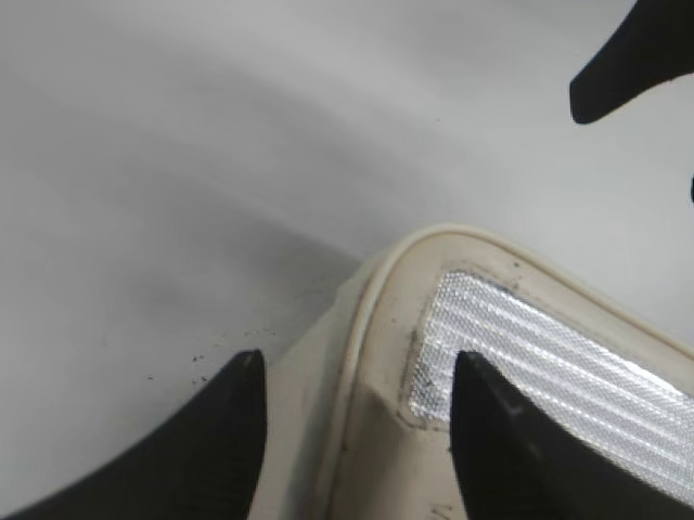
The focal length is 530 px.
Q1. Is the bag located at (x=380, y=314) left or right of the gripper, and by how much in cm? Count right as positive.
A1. 0.6

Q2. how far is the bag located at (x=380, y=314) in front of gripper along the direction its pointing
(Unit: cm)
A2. 3.0

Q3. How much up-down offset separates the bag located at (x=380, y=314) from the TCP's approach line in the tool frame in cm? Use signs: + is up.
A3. 0.5

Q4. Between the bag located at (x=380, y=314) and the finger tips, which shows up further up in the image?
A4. the bag located at (x=380, y=314)

